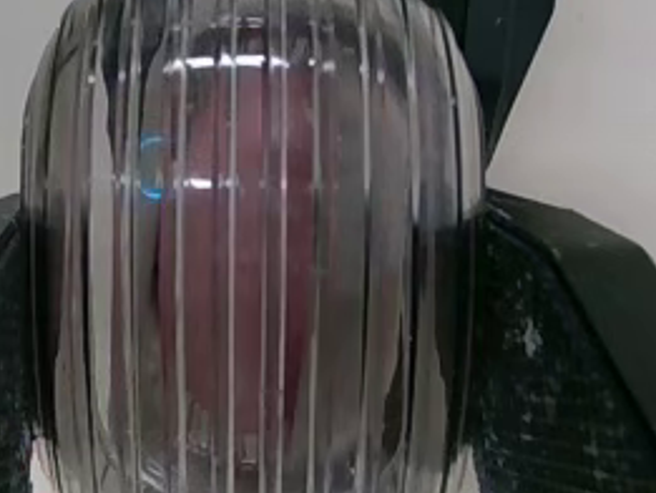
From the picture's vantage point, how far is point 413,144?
0.088 metres

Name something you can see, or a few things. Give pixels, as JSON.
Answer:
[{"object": "ribbed clear lid", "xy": [252, 350]}]

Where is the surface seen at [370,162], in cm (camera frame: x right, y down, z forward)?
(0.3, -0.7, 8.5)

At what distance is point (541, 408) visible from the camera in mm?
81

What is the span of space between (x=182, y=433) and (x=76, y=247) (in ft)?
0.060

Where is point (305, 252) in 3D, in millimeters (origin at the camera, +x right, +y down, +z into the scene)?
(-2, 0, 82)

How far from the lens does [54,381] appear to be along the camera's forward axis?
8.8cm

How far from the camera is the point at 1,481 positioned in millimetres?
75

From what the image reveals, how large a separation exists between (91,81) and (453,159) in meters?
0.033

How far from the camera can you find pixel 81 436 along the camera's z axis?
0.290ft

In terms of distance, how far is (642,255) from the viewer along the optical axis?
3.17 inches

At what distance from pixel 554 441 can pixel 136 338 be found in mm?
34

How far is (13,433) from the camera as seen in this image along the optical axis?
0.080m

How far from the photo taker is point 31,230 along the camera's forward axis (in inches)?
3.46
